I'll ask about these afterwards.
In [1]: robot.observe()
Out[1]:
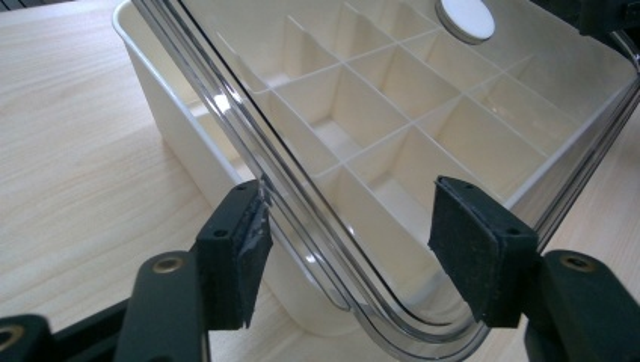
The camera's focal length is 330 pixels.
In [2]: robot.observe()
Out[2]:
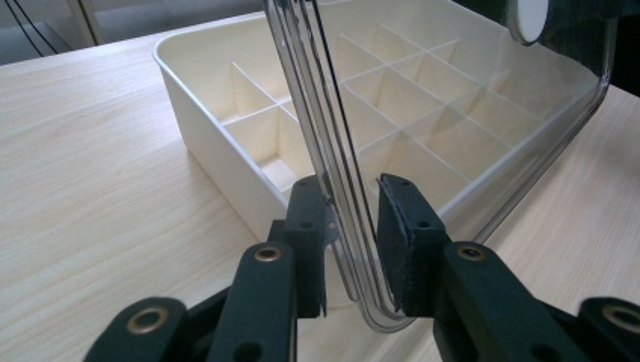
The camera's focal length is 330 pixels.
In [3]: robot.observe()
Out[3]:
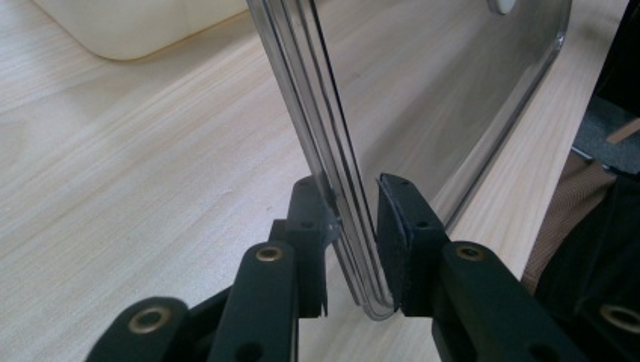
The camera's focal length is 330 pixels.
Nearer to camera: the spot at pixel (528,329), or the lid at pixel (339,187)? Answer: The nearer one is the spot at pixel (528,329).
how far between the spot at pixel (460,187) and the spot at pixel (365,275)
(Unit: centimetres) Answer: 12.4 cm or so.
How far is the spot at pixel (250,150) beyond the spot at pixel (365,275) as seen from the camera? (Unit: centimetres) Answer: About 8.7 cm further away.
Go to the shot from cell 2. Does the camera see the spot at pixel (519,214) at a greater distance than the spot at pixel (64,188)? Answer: yes
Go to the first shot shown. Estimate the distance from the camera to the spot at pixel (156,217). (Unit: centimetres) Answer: The spot at pixel (156,217) sits about 18.1 cm away.
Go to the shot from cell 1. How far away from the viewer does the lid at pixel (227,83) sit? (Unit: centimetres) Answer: The depth is 9.9 cm.
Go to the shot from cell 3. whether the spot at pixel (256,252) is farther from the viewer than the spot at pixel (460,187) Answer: no
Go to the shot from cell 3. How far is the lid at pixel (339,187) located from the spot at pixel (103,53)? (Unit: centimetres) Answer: Around 19.1 cm, point to point.
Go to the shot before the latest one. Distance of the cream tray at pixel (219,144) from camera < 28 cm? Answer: yes
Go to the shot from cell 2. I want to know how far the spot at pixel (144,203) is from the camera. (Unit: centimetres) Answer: Somewhere near 21.4 cm.
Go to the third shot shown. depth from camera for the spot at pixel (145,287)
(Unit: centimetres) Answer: 14.0 cm from the camera.
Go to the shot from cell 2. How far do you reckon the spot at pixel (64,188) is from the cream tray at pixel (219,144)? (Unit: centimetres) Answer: Best guess: 12.3 cm.
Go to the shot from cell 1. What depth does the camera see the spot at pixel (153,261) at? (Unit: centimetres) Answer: Somewhere near 6.7 cm.
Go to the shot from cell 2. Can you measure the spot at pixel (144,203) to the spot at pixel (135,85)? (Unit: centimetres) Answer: About 13.4 cm.
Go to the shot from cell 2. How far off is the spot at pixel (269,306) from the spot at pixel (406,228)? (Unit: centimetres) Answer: I'd say 3.8 cm.
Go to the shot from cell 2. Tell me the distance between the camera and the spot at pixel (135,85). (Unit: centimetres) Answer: Its depth is about 28.9 cm.
